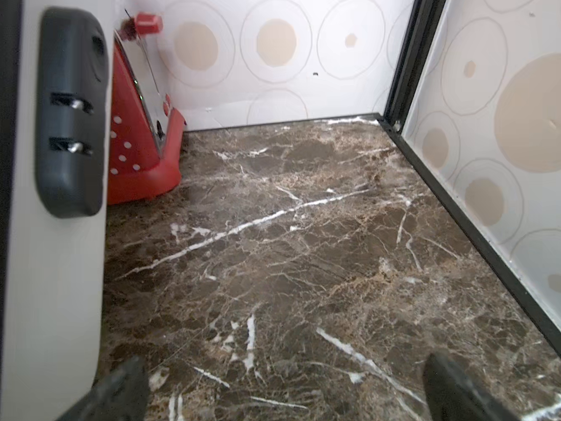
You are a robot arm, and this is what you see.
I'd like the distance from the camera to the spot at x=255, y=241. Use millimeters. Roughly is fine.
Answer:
About 290 mm.
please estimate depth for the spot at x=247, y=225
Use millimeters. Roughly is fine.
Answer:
Looks like 304 mm.
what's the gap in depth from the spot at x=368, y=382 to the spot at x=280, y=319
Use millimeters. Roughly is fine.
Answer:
The spot at x=280, y=319 sits 31 mm further back.
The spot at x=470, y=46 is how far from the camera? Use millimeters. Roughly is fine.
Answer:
The depth is 349 mm.
